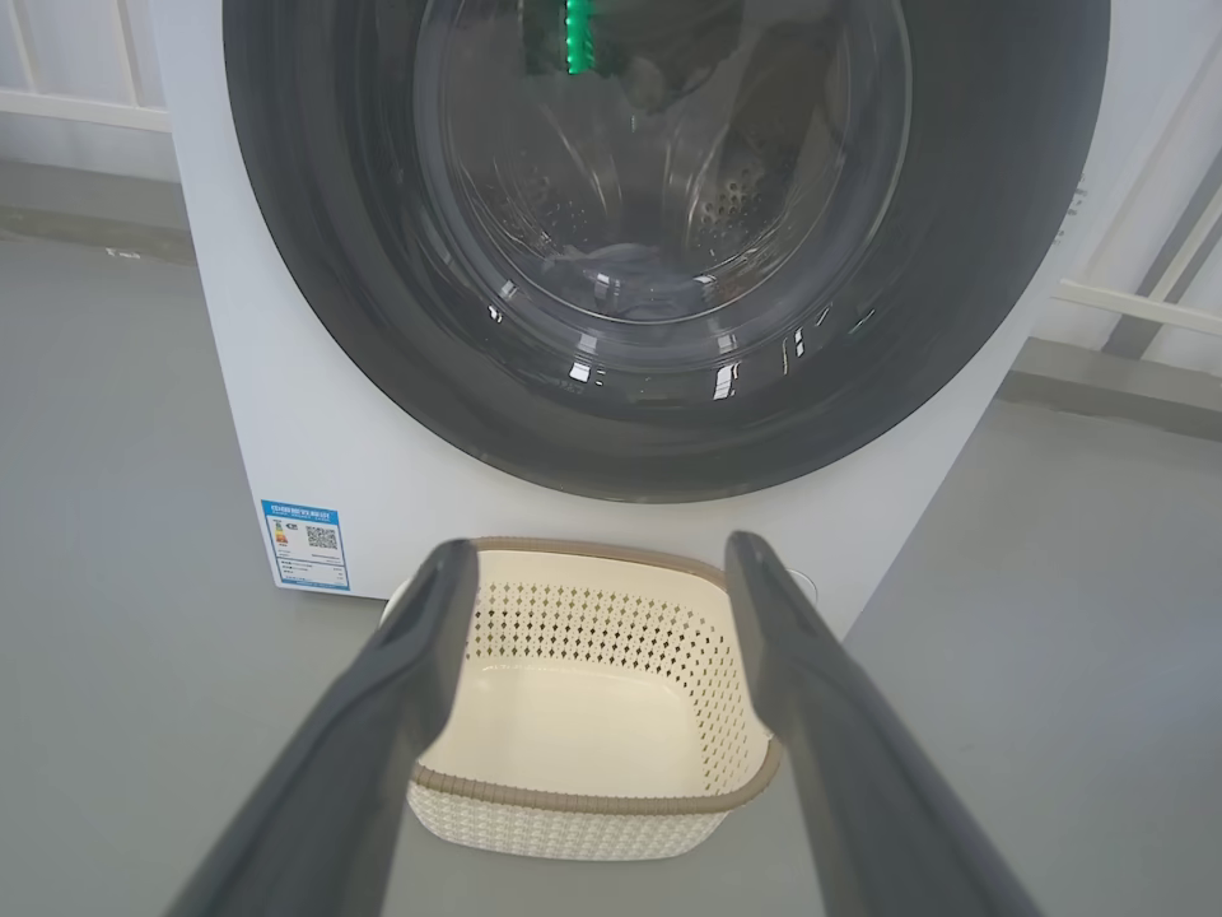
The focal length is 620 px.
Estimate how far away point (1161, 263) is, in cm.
122.6
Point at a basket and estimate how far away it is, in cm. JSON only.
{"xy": [593, 762], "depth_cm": 50.2}
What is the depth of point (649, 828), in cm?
37.5
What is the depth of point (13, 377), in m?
0.727
